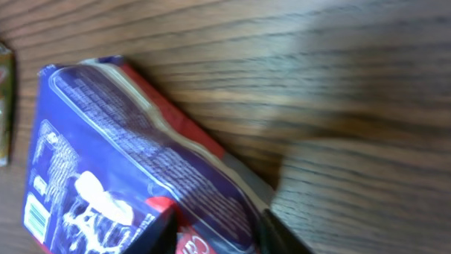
Query: From the wrist camera view, how far is the barcode located at (36, 213) from the fingertips? Answer in centimetres.
Result: 10.5 centimeters.
